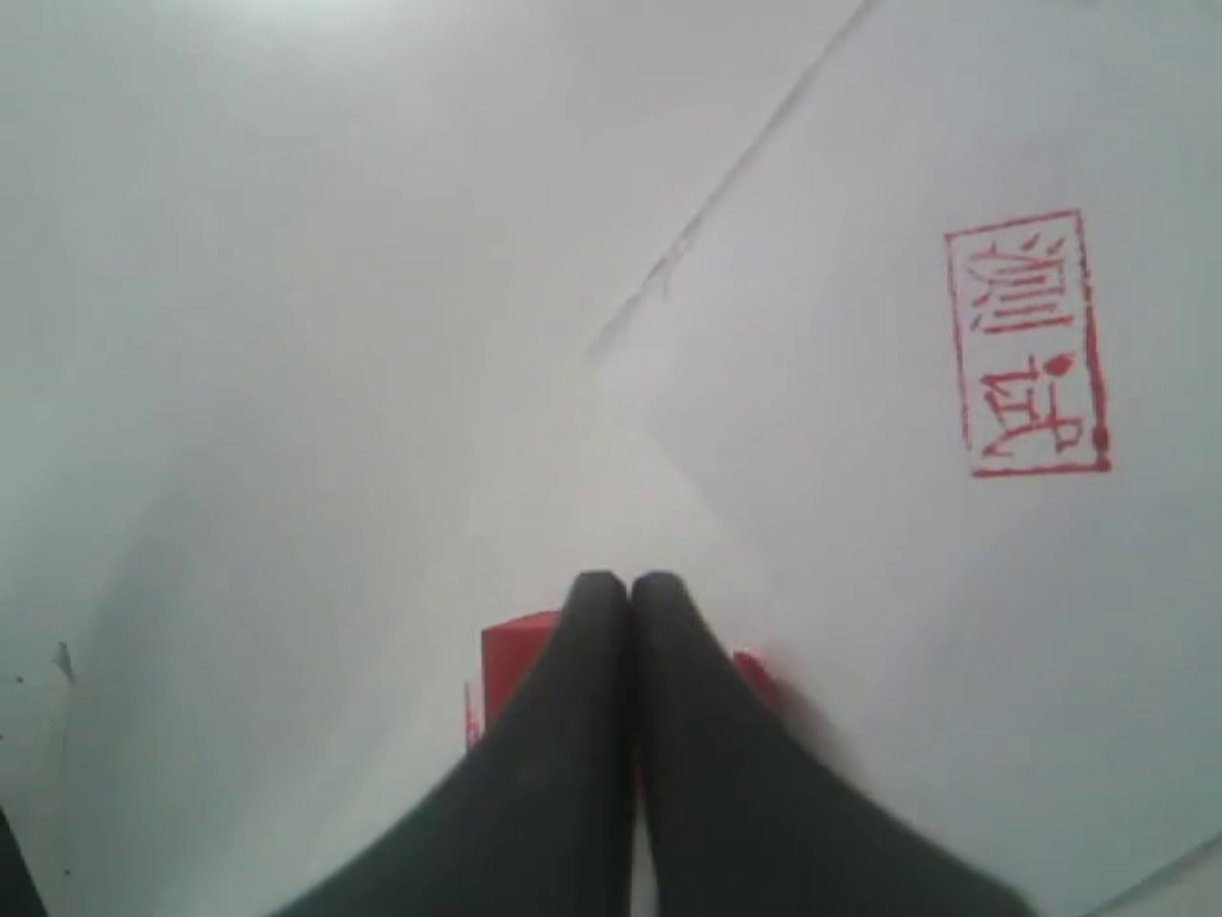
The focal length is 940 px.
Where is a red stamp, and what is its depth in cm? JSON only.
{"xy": [1020, 272], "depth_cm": 15.3}
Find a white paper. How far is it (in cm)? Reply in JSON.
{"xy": [1003, 639], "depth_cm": 14.9}
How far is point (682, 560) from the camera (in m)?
0.18
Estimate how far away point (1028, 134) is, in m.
0.15
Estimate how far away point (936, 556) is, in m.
0.15
